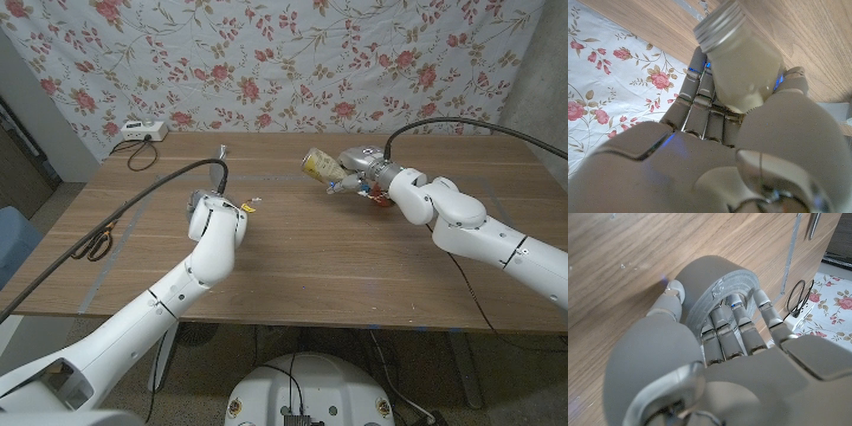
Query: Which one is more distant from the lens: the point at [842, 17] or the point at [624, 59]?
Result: The point at [624, 59]
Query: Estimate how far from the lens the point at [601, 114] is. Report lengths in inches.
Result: Roughly 15.1 inches
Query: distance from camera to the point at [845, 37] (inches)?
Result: Roughly 6.7 inches
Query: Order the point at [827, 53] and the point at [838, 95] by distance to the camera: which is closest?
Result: The point at [827, 53]
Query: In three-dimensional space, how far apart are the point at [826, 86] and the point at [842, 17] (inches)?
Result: Roughly 6.9 inches
